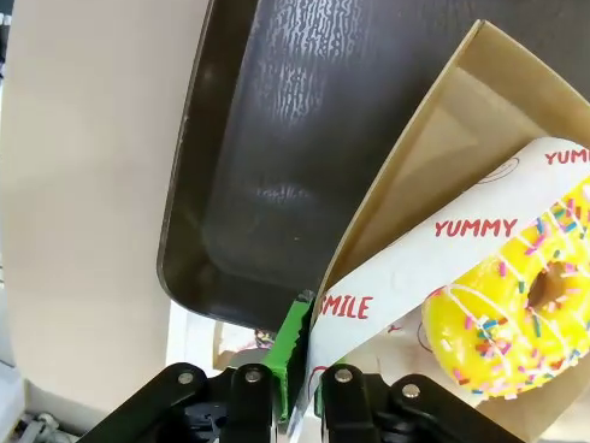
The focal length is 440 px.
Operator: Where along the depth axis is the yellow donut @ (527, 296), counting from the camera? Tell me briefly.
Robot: From where the picture was taken, the yellow donut @ (527, 296) is about 14.0 cm away.
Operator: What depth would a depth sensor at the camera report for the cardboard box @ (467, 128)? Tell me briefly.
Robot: The camera sees the cardboard box @ (467, 128) at a depth of 14.3 cm.
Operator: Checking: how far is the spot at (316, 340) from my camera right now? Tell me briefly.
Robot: The spot at (316, 340) sits 12.5 cm from the camera.
